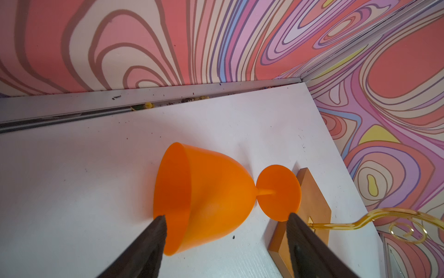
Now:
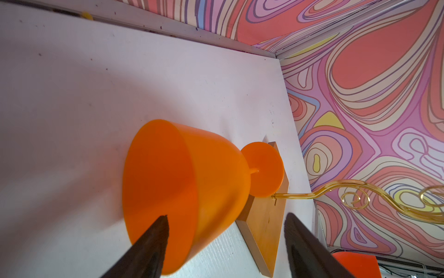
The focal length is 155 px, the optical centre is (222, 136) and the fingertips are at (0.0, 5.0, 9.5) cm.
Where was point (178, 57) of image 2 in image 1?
[205, 111]
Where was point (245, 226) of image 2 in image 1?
[278, 258]
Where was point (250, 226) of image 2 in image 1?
[283, 258]
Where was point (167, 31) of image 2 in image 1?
[197, 95]
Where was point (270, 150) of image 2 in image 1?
[287, 171]
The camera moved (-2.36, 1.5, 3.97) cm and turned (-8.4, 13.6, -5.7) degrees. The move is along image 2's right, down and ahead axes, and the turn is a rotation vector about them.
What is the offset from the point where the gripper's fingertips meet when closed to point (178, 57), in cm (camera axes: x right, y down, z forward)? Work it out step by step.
In image 1: (205, 111)
Lens distortion: small, but non-square pixels can throw off triangulation
Depth by eye ≈ 19.7 cm
Right of the camera ≈ -5.6 cm
Down from the camera ≈ -9.5 cm
Offset = (right, down, depth) − fingertips = (-5.6, -9.5, 19.7) − (0.0, 5.0, 9.5) = (-5.6, -14.5, 10.2) cm
Between the fingers? no
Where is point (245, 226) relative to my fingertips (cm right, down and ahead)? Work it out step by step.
In image 1: (278, 258)
Lens distortion: small, but non-square pixels can throw off triangulation
Depth by eye ≈ 22.6 cm
Right of the camera ≈ 3.2 cm
Down from the camera ≈ 12.3 cm
Offset = (right, down, depth) − fingertips = (3.2, 12.3, 22.6) − (0.0, 5.0, 9.5) = (3.2, 7.3, 13.1) cm
Between the fingers? no
